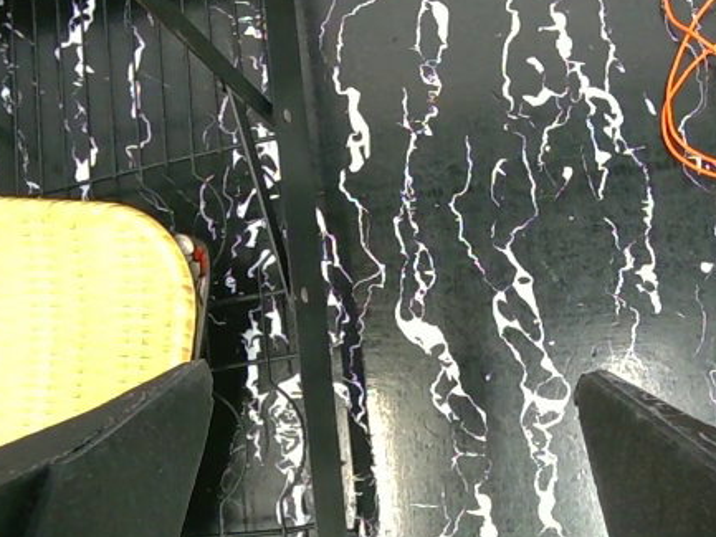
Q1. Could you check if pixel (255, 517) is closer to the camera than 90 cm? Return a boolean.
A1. True

